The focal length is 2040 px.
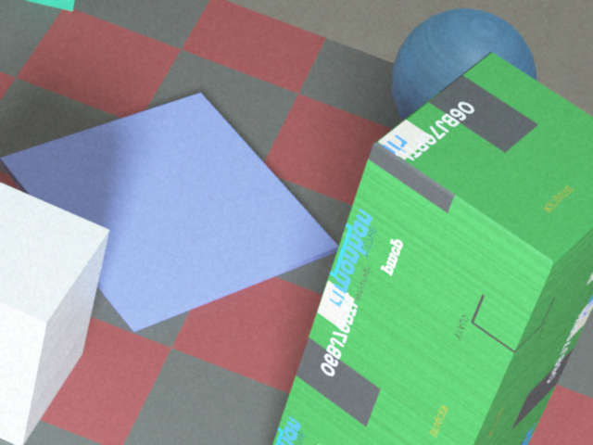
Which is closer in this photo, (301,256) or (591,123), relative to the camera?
(591,123)

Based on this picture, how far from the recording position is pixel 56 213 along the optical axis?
2.514 ft

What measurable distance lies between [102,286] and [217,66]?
0.528ft

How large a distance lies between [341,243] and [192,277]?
0.199 m

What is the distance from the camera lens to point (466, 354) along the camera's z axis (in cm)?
65.4

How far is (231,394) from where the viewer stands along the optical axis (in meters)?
0.818

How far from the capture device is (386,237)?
65.0 centimetres

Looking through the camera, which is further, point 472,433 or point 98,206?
point 98,206

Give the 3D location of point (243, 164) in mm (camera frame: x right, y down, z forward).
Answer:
(-24, -26, 910)

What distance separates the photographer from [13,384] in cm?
75.5

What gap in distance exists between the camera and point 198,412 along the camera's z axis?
808 mm

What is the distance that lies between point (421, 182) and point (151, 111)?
312mm

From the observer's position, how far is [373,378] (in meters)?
0.687

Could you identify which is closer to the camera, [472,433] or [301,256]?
[472,433]

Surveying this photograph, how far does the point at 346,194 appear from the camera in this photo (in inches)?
36.05

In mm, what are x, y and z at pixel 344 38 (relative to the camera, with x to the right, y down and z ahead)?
(56, -216, 2396)

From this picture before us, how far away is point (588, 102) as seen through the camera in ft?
7.913

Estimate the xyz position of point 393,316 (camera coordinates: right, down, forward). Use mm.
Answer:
(32, 31, 666)

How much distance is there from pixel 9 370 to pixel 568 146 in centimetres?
23.0

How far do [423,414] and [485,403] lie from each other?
0.029m

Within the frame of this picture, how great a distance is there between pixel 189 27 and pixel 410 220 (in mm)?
357
